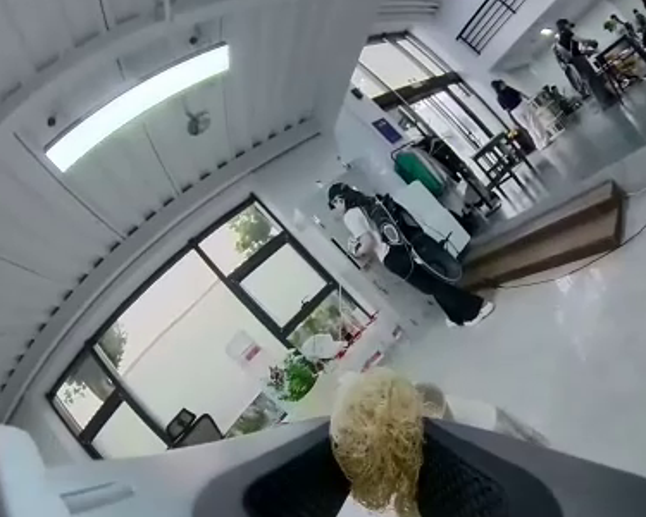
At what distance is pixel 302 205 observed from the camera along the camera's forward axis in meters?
2.604

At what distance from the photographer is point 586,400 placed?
1.868 ft

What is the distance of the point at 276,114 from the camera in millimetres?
2900

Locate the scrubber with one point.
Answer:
(383, 445)

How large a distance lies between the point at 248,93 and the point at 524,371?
3.088 m

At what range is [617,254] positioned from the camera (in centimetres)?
92.3

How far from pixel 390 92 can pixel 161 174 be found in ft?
13.250

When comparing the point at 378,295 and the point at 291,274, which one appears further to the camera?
the point at 291,274

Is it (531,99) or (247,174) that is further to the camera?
(531,99)

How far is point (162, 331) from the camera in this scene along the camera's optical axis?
2681mm

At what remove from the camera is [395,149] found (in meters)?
3.519

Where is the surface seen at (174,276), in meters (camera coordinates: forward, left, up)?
(2.894, 1.692, -0.172)

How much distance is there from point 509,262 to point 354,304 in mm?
1786

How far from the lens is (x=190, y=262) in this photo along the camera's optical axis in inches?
116.88

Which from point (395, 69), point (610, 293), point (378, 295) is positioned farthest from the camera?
point (395, 69)

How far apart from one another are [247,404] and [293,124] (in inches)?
131.03

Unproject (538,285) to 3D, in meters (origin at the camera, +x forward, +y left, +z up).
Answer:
(1.414, -1.491, -0.152)

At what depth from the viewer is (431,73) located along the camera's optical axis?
196.96 inches
